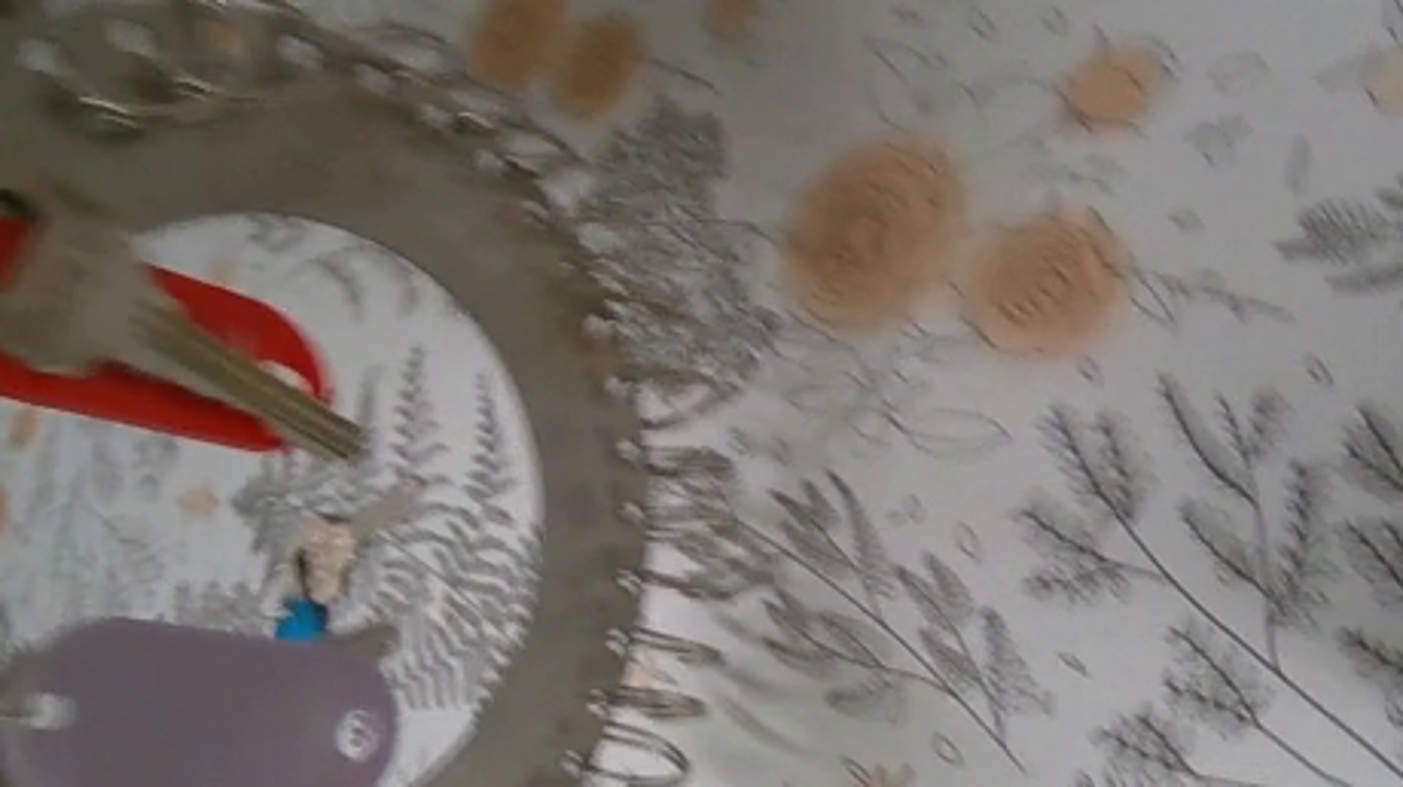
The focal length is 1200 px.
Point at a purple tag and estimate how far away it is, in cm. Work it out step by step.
Location: (184, 715)
Edge pixels: (13, 721), (394, 721)
Apparent size = 394 - 13 = 381 px
Actual size ~ 4.6 cm
Distance from the camera = focal length * actual size / apparent size = 1200 * 4.6 / 381 = 14.5 cm
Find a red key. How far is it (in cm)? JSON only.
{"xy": [108, 358], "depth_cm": 13.1}
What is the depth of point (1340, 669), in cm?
17.5
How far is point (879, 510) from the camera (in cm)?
22.7
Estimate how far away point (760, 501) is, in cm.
24.3
